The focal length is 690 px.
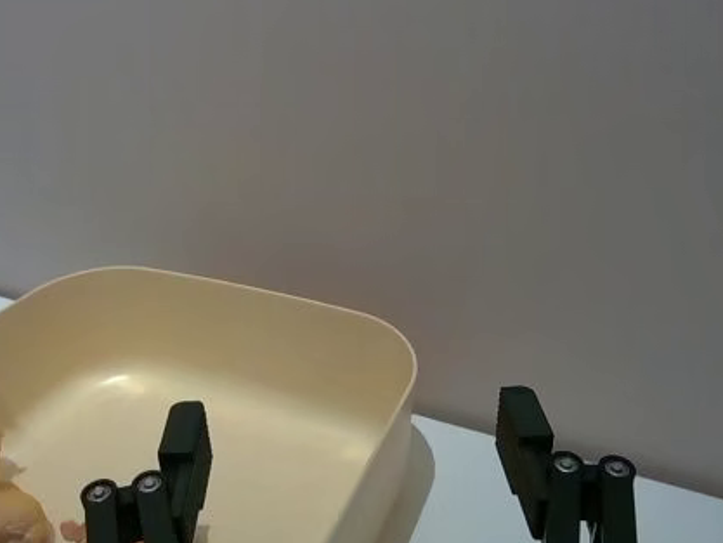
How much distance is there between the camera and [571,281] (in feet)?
1.127

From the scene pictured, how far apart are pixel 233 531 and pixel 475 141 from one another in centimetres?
23.0

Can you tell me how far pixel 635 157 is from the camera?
0.300 m

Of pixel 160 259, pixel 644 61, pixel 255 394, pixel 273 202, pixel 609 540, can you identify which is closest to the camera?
pixel 609 540

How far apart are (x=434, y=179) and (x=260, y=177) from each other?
0.340ft

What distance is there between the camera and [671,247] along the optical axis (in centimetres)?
31.4

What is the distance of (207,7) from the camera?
347 millimetres

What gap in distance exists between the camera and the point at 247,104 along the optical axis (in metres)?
0.368

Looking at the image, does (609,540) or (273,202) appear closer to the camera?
(609,540)

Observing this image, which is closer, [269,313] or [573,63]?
[573,63]

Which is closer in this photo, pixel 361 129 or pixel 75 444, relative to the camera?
pixel 361 129

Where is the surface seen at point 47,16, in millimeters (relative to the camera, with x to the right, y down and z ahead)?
(-184, -150, 391)

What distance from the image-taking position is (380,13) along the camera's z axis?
31.3 cm

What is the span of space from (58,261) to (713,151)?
0.436 meters

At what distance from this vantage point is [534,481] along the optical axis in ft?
0.496

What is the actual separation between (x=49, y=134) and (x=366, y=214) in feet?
0.744

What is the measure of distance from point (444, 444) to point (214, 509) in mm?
134

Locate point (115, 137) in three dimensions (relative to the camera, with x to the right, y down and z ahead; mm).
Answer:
(-153, -83, 418)

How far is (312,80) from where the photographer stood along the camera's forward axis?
344mm

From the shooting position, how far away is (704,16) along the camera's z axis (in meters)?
0.263

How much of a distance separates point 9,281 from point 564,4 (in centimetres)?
47.1

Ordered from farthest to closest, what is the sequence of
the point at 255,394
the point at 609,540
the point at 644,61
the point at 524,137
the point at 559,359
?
the point at 255,394 > the point at 559,359 > the point at 524,137 > the point at 644,61 > the point at 609,540

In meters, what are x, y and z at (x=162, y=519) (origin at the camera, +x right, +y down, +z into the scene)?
(-0.042, 0.052, 0.140)
